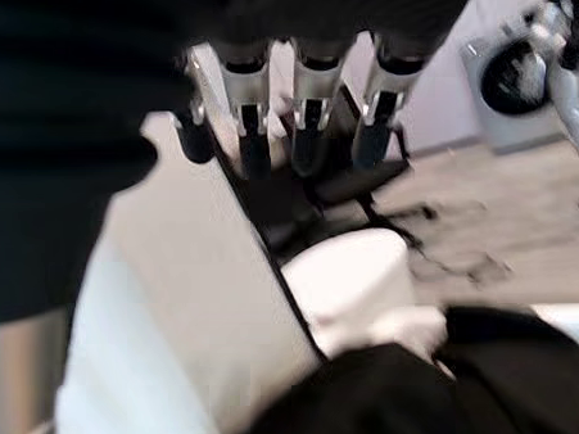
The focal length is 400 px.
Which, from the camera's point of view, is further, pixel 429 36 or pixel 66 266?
pixel 429 36

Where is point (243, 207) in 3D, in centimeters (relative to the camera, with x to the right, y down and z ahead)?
(-3.3, -0.7, 29.0)

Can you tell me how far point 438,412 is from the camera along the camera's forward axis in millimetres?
234

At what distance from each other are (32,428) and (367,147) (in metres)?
0.168

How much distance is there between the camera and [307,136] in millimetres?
206

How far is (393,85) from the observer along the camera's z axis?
0.143m

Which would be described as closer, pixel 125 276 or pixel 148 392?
pixel 125 276

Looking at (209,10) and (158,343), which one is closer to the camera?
(209,10)

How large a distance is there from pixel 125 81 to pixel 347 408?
0.751 ft

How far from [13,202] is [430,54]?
0.116m

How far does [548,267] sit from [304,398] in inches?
67.17

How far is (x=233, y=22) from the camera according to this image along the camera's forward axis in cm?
8.2

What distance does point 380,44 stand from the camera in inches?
4.81

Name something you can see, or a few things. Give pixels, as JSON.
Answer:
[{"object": "black cloth", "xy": [433, 430]}]

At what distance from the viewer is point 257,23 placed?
0.087 metres

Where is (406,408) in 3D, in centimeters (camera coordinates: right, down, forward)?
(6.7, 11.0, 23.5)

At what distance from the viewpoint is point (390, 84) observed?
0.466 ft

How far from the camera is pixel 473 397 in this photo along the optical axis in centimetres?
25.5
